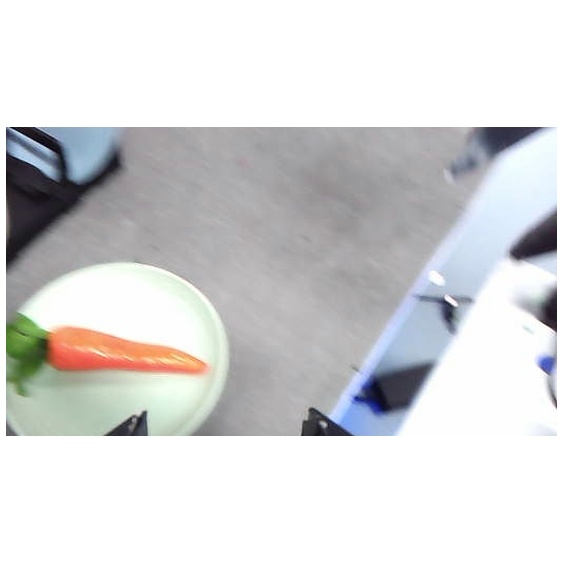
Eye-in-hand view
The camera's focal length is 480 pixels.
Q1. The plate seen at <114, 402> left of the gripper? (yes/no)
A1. yes

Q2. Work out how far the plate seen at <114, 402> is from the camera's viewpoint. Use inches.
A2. 17.0 inches

